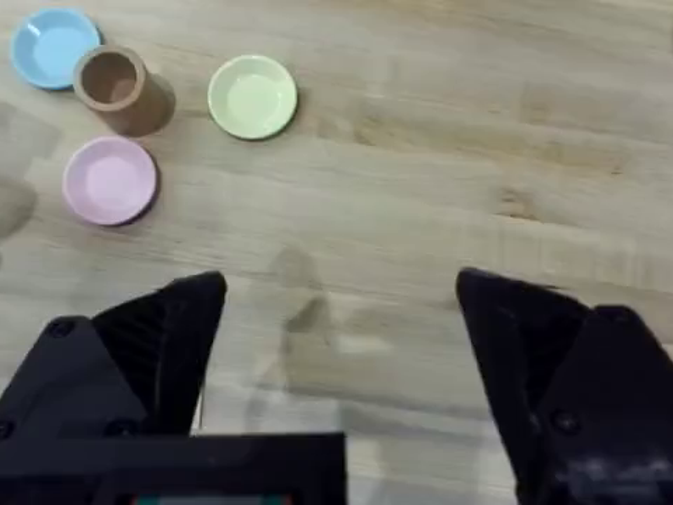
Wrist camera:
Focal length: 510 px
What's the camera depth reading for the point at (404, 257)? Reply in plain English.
I'd say 45.2 cm.

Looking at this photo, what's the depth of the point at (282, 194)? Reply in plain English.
I'd say 45.7 cm.

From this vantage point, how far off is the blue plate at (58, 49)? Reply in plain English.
Somewhere near 46.7 cm.

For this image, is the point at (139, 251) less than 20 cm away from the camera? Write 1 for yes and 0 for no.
0

